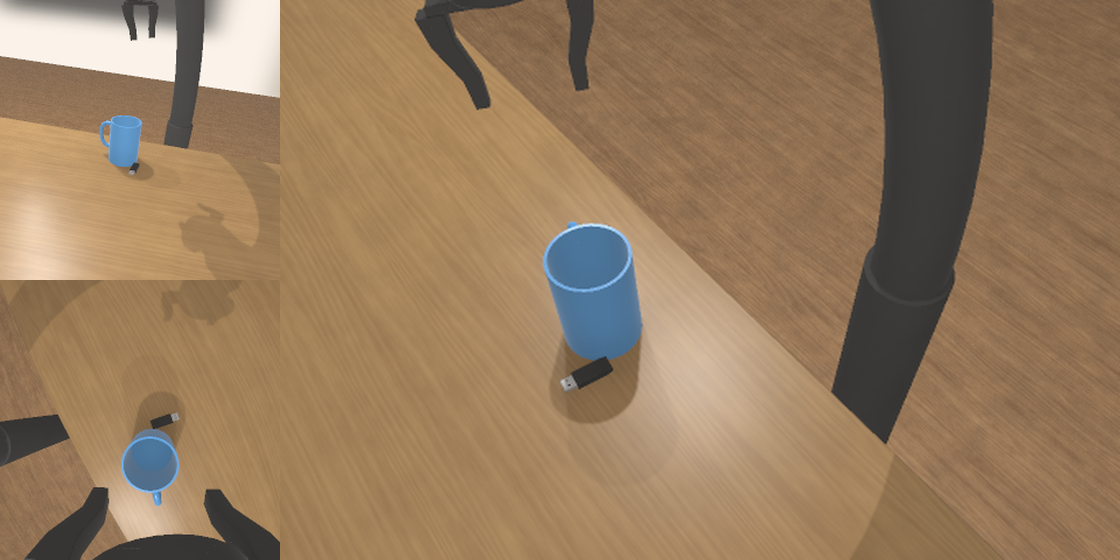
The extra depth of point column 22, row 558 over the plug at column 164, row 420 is 926 mm.
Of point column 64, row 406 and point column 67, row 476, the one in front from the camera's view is point column 64, row 406.
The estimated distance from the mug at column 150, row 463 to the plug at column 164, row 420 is 79 mm.
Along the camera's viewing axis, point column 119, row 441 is 440 mm out.
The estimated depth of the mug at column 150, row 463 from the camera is 435 mm.
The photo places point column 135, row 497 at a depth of 445 mm.
